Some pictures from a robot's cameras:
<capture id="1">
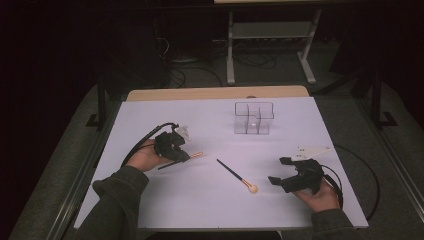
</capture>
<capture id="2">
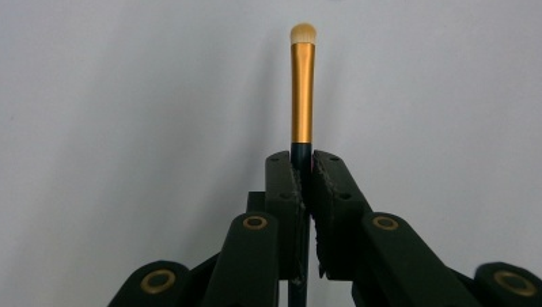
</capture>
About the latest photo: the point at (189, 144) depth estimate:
14 centimeters
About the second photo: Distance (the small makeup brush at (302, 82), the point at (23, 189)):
14 centimeters
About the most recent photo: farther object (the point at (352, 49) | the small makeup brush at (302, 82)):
the point at (352, 49)
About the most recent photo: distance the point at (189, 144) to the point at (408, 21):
13 centimeters
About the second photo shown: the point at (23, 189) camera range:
14 centimeters
